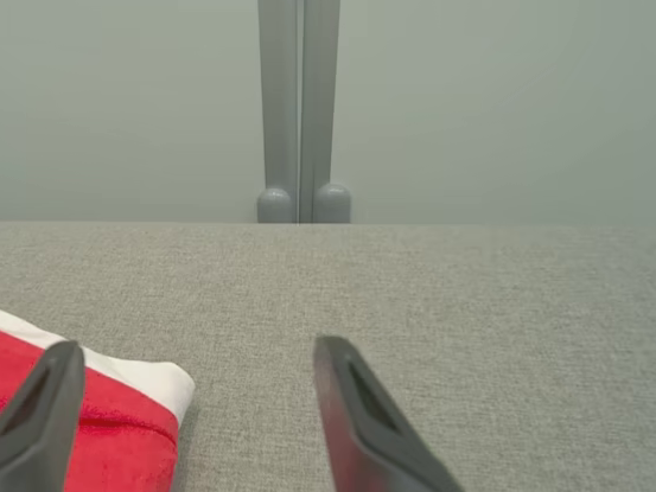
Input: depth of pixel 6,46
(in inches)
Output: approx. 23.0 inches
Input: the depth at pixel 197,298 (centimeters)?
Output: approx. 30.8 centimeters
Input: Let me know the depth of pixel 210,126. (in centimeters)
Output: approx. 64.1 centimeters
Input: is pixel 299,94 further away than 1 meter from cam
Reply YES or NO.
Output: NO
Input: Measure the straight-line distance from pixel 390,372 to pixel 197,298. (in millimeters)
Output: approx. 108 millimeters
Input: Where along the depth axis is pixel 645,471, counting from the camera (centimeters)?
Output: approx. 23.6 centimeters
